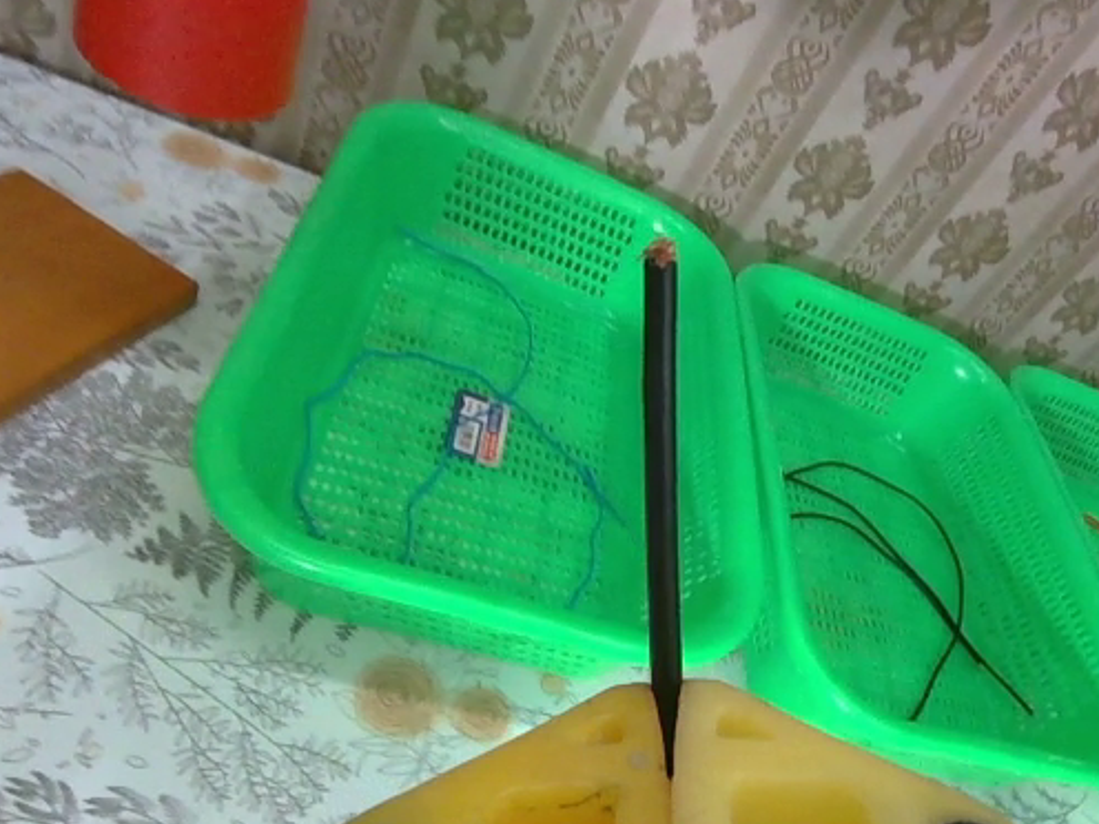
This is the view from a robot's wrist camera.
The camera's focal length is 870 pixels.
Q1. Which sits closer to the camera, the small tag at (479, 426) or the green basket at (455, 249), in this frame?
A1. small tag

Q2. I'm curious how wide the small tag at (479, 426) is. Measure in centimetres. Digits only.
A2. 3.5

